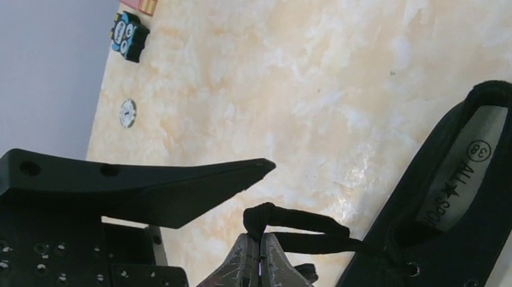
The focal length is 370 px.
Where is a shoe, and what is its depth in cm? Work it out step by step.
Pixel: (480, 169)
Opposite edges: (401, 180), (503, 243)
Apparent size = sqrt((503 - 401)**2 + (243 - 180)**2) = 120 px
Real size ~ 6.4 cm
Depth = focal length * real size / apparent size = 370 * 6.4 / 120 = 19.7 cm
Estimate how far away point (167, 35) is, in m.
0.458
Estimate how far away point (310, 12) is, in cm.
31.8
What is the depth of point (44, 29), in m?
0.538
